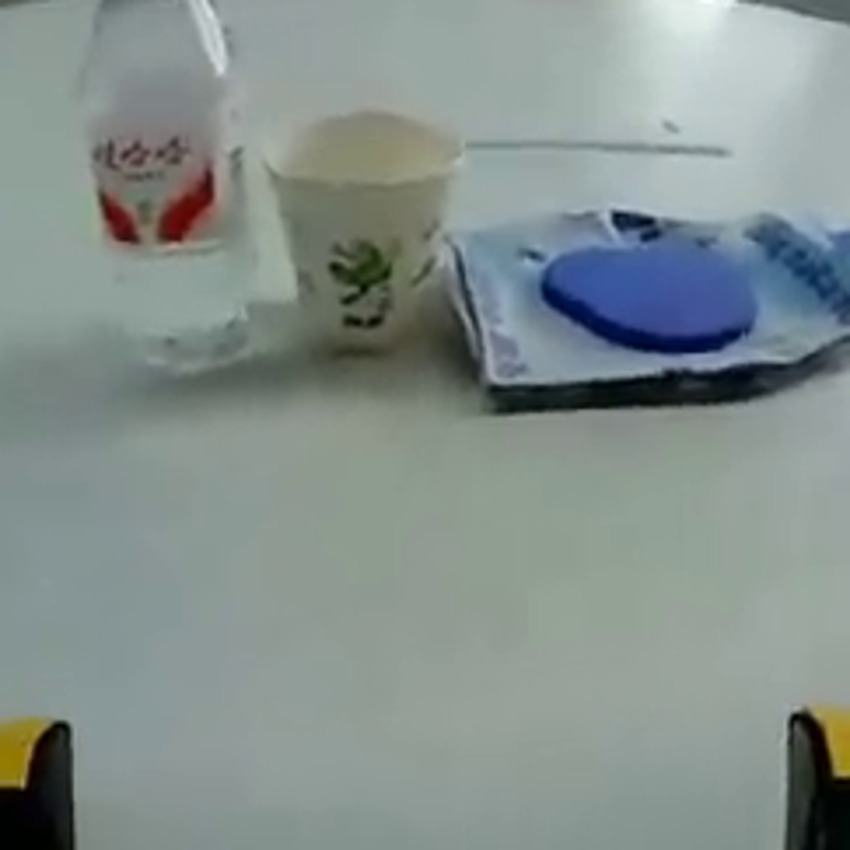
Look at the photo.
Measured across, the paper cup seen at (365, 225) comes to 5.8 cm.
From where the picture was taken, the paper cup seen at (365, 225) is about 25.4 cm away.
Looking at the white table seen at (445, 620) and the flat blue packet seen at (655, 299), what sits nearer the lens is the white table.
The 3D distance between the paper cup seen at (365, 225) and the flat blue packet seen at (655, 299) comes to 14.3 cm.
